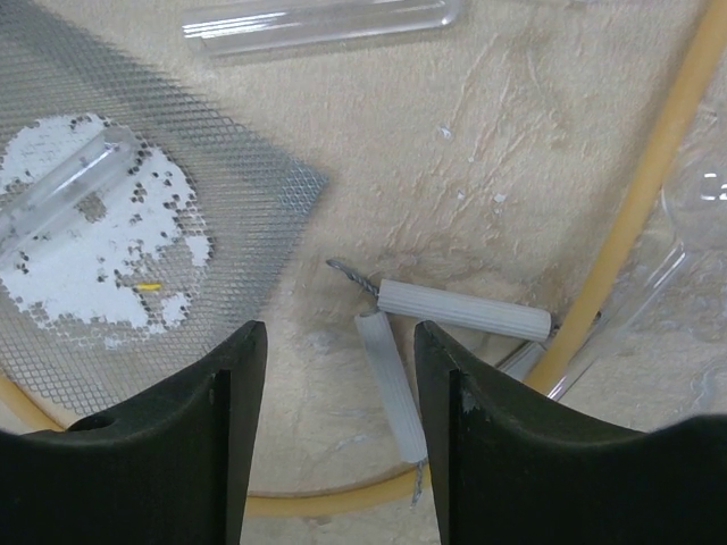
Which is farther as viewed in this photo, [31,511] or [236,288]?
[236,288]

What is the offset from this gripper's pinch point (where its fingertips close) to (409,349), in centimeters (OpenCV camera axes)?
(2.3, 0.9, 2.3)

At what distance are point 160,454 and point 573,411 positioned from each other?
0.212ft

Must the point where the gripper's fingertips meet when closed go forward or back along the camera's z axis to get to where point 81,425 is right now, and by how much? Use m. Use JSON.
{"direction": "back", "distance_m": 0.077}

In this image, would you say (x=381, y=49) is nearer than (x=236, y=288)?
Yes

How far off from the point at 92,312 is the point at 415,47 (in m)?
0.146

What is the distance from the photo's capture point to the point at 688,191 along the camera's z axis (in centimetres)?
14.7

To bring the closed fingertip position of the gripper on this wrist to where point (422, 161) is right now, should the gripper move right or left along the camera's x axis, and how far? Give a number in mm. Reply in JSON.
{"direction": "right", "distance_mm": 25}

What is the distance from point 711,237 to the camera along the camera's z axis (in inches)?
5.93

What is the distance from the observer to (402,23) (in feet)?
0.457

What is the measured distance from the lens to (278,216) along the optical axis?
0.161 meters

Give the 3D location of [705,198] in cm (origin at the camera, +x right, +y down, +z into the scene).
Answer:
(10.1, -2.2, 14.7)

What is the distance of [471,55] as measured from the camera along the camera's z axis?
140 mm

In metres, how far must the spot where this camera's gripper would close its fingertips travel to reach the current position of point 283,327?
0.033

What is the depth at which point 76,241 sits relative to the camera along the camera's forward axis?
0.171m

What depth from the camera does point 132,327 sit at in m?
0.179

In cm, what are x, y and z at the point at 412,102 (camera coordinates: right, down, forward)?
(1.4, -5.0, 14.6)

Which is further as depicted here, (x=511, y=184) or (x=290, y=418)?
(x=290, y=418)

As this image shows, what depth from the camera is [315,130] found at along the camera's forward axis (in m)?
0.151

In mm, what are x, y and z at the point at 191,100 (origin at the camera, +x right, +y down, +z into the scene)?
(-54, -54, 151)

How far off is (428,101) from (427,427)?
9.2 cm

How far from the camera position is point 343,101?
0.147 meters

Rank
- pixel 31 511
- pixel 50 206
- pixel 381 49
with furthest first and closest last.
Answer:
pixel 50 206
pixel 381 49
pixel 31 511

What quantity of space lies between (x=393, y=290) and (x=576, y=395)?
0.248ft

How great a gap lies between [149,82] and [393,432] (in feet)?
0.465

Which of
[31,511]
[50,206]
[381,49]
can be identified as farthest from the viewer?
[50,206]

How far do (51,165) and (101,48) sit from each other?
43 mm
